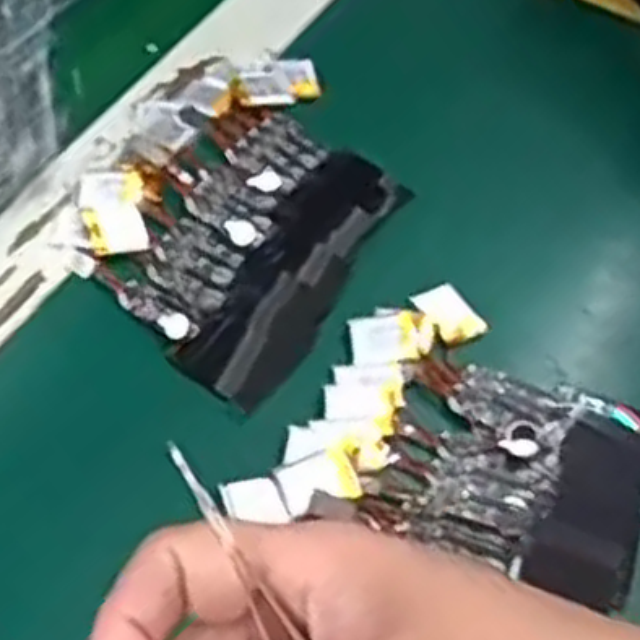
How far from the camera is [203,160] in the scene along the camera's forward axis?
0.469 m

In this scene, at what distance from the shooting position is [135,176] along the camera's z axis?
453 millimetres

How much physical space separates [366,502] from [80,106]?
29.1 cm

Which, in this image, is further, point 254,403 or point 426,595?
point 254,403

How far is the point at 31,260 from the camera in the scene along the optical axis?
427 millimetres

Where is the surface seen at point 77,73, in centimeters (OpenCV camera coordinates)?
(-12.0, -12.1, 56.3)

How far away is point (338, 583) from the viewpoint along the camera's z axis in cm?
24.3

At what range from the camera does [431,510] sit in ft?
1.231

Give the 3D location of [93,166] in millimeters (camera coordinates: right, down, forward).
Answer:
(-91, -62, 459)

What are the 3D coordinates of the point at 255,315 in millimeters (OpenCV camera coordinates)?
(-23, -1, 416)

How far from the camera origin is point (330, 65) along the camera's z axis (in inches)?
26.52

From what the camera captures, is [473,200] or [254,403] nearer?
[254,403]

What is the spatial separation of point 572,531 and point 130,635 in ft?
0.589

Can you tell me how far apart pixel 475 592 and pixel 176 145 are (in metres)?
0.271

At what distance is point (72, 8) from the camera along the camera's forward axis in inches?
21.35

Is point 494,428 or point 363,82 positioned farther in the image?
point 363,82

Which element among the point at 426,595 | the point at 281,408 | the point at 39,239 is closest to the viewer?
the point at 426,595

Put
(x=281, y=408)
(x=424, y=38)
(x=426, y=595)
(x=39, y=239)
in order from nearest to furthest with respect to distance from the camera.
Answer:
(x=426, y=595) → (x=281, y=408) → (x=39, y=239) → (x=424, y=38)

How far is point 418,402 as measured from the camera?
408 millimetres

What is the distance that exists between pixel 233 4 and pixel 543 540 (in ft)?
1.021

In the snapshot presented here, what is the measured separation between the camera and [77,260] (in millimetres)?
426

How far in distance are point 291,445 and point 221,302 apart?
6.6 centimetres

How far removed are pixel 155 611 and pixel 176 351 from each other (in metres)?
0.174
